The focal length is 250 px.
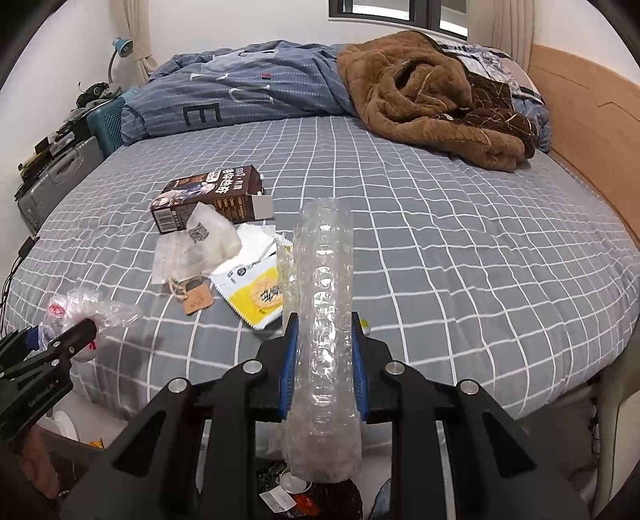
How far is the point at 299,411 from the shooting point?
3.64 inches

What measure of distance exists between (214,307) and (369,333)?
15.2 centimetres

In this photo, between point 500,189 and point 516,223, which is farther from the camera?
point 500,189

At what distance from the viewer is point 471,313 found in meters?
0.226

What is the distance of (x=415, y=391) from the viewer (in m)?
0.062

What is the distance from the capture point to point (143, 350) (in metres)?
0.189

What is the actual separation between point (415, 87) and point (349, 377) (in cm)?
75.8

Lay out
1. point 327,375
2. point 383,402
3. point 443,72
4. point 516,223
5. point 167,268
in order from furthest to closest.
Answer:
point 443,72 → point 516,223 → point 167,268 → point 327,375 → point 383,402

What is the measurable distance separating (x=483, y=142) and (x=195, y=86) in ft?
3.058

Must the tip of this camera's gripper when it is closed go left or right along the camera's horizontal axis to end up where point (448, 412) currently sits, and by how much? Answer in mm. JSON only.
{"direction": "right", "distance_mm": 36}

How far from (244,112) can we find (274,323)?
0.786 metres

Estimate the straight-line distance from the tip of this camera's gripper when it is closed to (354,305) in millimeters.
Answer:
106

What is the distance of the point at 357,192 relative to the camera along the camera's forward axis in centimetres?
38.2

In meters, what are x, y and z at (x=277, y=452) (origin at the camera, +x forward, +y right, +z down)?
(0.158, -0.041, 0.160)

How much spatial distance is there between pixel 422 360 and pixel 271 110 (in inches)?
33.00

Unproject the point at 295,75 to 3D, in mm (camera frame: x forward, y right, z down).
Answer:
(650, -101, -622)

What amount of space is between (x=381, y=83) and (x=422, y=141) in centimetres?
25.0

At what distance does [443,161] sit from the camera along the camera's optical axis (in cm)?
51.0

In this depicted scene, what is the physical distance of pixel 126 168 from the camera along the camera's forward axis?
1.799ft

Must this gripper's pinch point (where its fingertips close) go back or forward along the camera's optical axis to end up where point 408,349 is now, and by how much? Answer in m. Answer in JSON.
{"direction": "forward", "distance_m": 0.070}

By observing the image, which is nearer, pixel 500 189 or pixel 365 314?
pixel 365 314

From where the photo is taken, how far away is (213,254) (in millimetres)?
258

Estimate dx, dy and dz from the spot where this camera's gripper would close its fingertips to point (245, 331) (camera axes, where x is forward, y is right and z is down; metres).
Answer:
(0.079, -0.074, 0.027)

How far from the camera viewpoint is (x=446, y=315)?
0.223 m

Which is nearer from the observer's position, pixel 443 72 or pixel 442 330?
pixel 442 330

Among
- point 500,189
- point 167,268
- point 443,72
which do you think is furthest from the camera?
point 443,72

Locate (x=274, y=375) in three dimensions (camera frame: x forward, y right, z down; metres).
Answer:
(0.073, -0.017, 0.037)
